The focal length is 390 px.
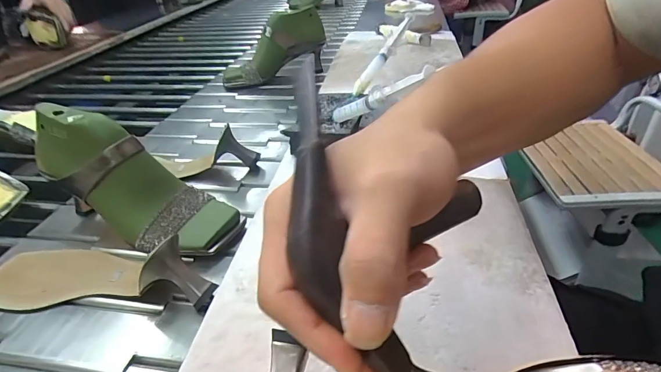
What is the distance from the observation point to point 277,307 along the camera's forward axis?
0.168 m

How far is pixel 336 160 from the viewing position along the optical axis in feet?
0.576

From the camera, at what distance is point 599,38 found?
0.294 m

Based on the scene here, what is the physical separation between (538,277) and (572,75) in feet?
0.512

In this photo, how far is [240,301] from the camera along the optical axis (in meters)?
0.292

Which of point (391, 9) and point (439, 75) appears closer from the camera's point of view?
point (439, 75)

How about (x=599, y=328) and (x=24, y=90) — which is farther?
(x=24, y=90)

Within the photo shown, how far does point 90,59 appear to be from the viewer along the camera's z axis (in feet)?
3.462

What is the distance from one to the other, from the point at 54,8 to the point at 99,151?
91.0 cm

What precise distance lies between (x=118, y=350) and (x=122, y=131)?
214 millimetres

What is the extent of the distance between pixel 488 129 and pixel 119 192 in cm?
35.5

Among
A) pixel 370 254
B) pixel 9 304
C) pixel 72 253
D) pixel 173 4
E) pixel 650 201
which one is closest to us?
pixel 370 254

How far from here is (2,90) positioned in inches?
33.37

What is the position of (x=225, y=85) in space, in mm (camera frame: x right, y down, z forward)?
(-224, -214, 830)

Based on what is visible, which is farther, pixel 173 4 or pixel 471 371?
pixel 173 4

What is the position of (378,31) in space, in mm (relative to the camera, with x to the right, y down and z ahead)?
(115, -371, 939)

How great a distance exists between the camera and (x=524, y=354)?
24.9cm

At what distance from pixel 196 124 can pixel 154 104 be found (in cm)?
17.6

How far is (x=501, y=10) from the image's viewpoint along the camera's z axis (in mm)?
2175

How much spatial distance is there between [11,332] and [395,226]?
384 millimetres

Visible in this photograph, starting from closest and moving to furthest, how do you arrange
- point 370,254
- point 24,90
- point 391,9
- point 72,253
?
point 370,254 < point 72,253 < point 24,90 < point 391,9

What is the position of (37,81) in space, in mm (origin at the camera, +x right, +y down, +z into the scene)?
(-697, -248, 931)

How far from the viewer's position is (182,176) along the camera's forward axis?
53.7 centimetres
